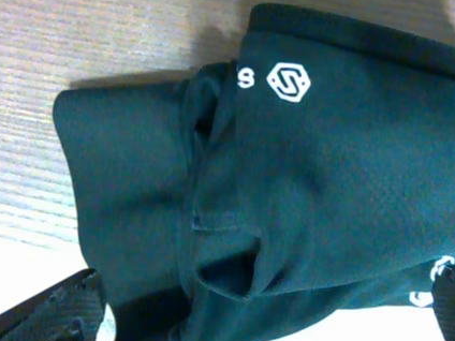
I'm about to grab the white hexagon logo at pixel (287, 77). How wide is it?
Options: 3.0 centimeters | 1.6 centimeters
1.6 centimeters
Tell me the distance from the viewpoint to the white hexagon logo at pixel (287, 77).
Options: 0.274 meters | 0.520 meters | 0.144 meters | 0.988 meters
0.144 meters
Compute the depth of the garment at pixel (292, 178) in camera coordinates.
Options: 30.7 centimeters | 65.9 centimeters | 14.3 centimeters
14.3 centimeters
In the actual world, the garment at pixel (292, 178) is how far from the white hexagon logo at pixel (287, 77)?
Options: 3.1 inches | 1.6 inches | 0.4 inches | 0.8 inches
1.6 inches
